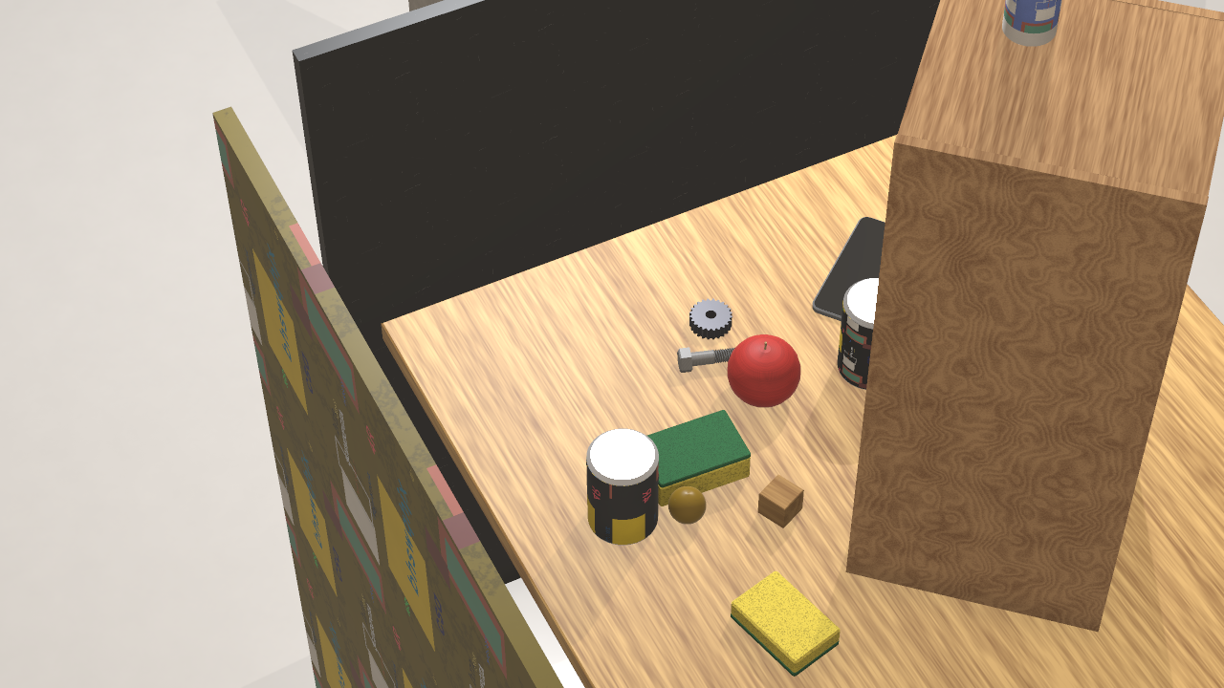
Q: Depth reading at the sponge located at (785, 623) (meters)?
A: 2.45
Q: Depth reading at the gear located at (710, 319) (meters)?
A: 2.73
Q: Depth reading at point (950, 354) (meters)?
A: 2.22
Q: Depth reading at point (882, 36) (meters)?
A: 3.04
Q: Depth reading at the bolt located at (701, 357) (meters)?
A: 2.69
Q: Depth reading at point (863, 548) (meters)?
A: 2.48
